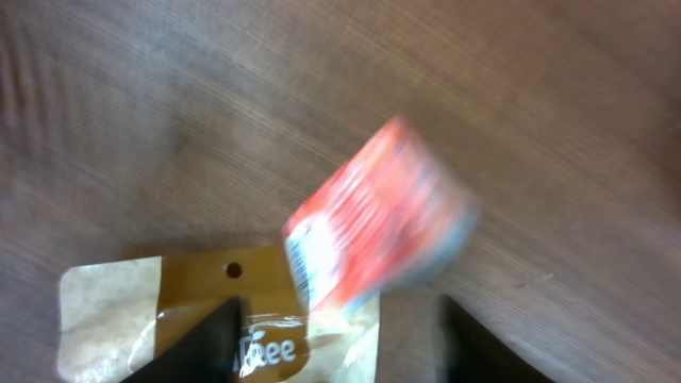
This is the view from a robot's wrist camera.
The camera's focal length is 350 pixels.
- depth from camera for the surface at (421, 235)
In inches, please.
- 8.1 inches
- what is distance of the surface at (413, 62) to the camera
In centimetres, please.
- 20.5 centimetres
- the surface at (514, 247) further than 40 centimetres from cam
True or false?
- False
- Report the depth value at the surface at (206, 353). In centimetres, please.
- 7.3 centimetres
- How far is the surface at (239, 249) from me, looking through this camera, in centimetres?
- 19.1 centimetres
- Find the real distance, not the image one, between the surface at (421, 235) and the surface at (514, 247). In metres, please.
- 0.062 metres
